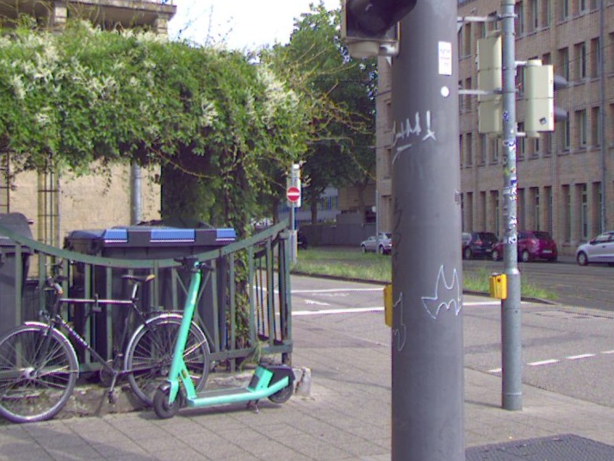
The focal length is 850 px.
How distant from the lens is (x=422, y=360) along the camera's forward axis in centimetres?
995

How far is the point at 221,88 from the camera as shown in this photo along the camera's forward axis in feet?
24.4

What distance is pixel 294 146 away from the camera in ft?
24.9

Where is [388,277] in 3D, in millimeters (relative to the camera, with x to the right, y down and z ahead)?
(2281, 1307, 25180)

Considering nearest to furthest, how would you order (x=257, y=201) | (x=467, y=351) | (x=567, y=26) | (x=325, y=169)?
(x=257, y=201), (x=467, y=351), (x=567, y=26), (x=325, y=169)

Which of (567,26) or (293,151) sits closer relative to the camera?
(293,151)

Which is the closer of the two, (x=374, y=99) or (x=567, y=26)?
(x=567, y=26)

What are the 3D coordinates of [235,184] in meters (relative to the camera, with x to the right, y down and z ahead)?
(-0.68, -0.41, 7.91)

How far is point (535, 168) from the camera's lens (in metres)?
47.6

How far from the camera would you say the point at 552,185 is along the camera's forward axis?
1847 inches

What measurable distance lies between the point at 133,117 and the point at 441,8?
3583 millimetres

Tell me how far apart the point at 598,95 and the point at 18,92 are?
40.4 m

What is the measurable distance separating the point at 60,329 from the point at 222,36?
134 inches

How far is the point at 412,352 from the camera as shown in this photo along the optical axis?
35.0 feet

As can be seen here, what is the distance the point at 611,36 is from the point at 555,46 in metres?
4.01

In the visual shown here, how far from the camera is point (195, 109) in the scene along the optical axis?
23.7 feet

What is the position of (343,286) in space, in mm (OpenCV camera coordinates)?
(896, 1416, 22736)

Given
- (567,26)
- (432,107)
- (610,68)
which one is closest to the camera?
(432,107)

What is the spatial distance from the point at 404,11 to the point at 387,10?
0.08 m

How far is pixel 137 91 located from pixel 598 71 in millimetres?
40004

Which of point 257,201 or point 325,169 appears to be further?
point 325,169

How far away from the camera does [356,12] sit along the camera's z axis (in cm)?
380

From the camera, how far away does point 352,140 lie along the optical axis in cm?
7053
